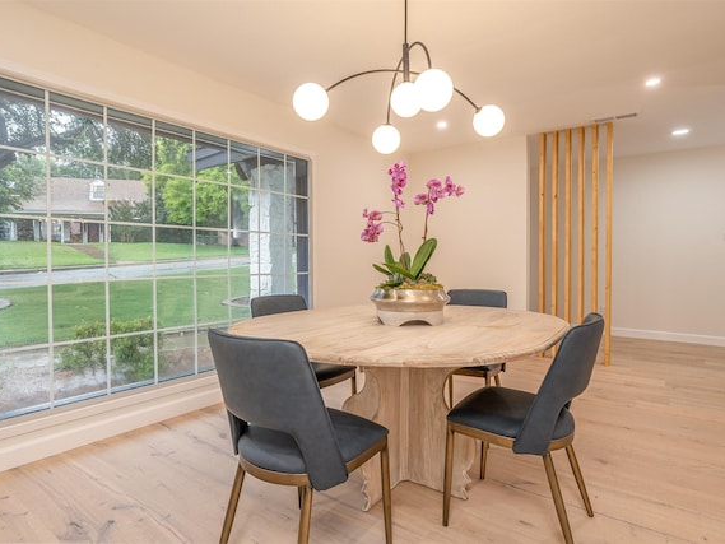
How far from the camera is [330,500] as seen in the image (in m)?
1.78

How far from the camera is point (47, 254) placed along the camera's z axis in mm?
2247

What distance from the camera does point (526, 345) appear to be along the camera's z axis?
1.42 m

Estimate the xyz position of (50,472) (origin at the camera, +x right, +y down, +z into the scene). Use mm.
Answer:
(-1555, 996, 2022)

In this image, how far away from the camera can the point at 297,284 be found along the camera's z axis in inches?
149

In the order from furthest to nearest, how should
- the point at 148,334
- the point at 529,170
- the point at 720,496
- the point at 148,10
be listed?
the point at 529,170 → the point at 148,334 → the point at 148,10 → the point at 720,496

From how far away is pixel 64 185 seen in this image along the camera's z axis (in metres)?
2.30

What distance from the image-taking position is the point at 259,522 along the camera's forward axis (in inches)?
64.0

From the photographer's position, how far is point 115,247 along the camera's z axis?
2.53 meters

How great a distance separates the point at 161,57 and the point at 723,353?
596 cm

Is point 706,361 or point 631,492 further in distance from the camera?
point 706,361

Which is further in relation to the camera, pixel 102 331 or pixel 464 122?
pixel 464 122

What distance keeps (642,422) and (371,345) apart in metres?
2.25

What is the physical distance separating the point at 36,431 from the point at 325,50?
271 cm

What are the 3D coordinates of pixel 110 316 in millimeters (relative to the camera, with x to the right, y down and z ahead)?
(-1565, 277, 2520)

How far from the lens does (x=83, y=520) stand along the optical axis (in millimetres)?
1640

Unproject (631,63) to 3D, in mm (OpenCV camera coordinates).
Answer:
(1765, -1372, 2684)

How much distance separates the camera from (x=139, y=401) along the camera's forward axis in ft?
8.51

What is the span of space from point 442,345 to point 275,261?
7.87 ft

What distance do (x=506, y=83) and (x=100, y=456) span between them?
352cm

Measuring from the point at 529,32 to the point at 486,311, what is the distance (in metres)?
1.61

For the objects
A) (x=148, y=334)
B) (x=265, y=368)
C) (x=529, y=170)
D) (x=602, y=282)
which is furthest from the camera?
(x=602, y=282)

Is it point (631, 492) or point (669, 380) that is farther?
point (669, 380)
